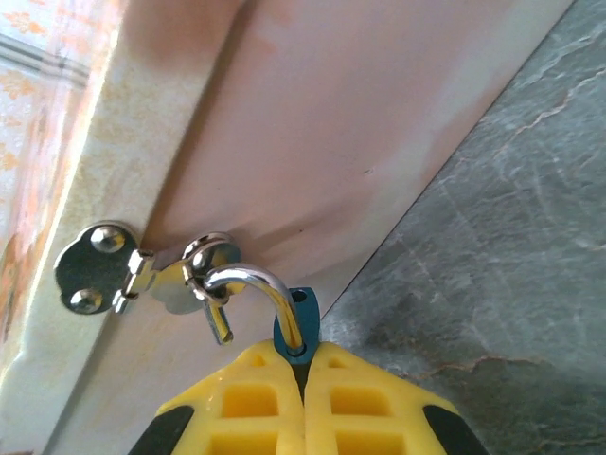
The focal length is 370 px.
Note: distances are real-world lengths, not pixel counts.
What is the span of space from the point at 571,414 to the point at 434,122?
0.069 meters

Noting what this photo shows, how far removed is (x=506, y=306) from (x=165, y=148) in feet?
0.268

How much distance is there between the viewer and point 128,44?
5.6 cm

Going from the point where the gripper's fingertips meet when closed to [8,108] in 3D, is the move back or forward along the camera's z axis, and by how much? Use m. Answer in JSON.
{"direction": "forward", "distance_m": 0.549}

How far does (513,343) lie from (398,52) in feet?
0.225

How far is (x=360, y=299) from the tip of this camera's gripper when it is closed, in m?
0.032

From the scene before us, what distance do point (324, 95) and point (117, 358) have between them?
3.20 inches

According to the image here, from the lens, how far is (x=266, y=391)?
72 millimetres

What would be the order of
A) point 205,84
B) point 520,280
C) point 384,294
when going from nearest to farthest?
point 205,84, point 520,280, point 384,294

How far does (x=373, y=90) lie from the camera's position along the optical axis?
3.06 inches

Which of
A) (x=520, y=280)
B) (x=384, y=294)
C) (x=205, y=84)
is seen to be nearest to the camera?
(x=205, y=84)

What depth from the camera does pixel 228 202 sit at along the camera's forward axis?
80 millimetres

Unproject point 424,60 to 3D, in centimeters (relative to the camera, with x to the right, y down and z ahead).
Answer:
(2.5, -3.5, 7.8)

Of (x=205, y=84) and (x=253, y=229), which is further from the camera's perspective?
(x=253, y=229)

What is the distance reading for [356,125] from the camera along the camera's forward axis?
8.1 centimetres

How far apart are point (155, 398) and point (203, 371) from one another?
0.65 inches

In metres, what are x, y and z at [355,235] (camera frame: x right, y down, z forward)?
(0.014, 0.003, 0.106)

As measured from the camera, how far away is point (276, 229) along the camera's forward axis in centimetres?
9.0

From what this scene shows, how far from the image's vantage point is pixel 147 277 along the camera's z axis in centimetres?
7.5

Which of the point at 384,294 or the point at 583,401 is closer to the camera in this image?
the point at 583,401

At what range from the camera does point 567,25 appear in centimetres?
8.6

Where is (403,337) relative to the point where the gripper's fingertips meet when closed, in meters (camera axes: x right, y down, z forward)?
(0.027, -0.003, 0.011)

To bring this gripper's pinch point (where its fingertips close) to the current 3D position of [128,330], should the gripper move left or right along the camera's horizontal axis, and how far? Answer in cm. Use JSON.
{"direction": "left", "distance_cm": 4.3}

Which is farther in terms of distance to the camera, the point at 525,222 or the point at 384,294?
the point at 384,294

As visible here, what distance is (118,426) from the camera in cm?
11.3

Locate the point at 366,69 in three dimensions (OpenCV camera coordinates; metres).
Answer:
(0.012, -0.031, 0.074)

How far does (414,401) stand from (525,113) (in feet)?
0.236
